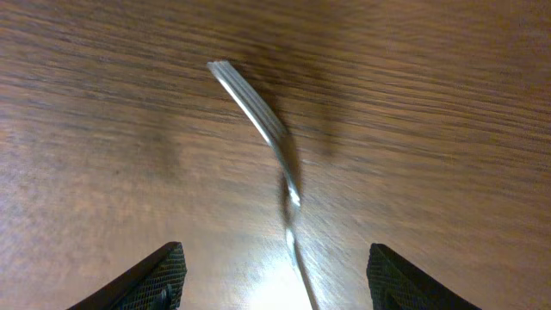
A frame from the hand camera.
Q: What's the range from the camera to the spot at pixel (26, 123)? I need it in centimeters.
A: 10.8
Q: what depth is the spot at pixel (291, 121) at
I need it in centimeters.
A: 11.7
Q: distance from the spot at pixel (224, 109) to the spot at pixel (489, 58)? I need it in centimeters.
A: 11.5
Q: From the viewpoint of this shot, is the spot at pixel (473, 201) under 20 centimetres away?
A: Yep
Q: depth from camera for the spot at pixel (289, 192)
I need it in centimeters.
A: 12.5
Q: Depth to the spot at pixel (224, 109), please. I need it in centimeters.
A: 11.4
Q: How long would a straight line from the spot at pixel (26, 123) to the spot at pixel (473, 201) be? I need it in centimeters.
A: 19.9
